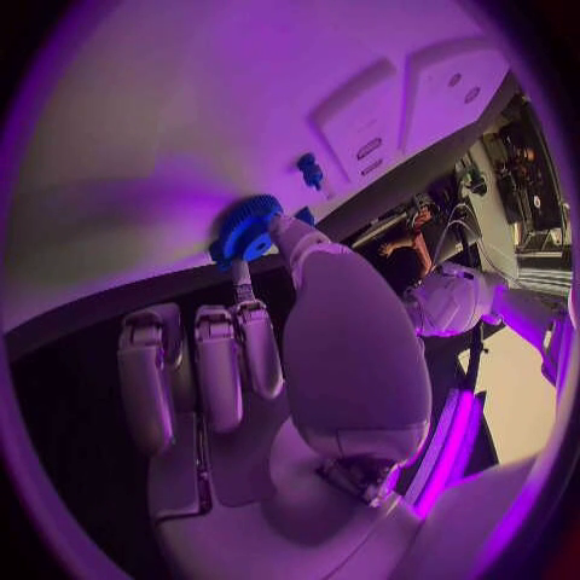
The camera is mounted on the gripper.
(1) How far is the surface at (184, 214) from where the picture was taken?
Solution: 9.0 cm
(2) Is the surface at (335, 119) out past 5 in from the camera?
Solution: no
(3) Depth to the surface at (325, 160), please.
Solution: 11.0 cm
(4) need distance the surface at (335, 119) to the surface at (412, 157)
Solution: 17.5 cm
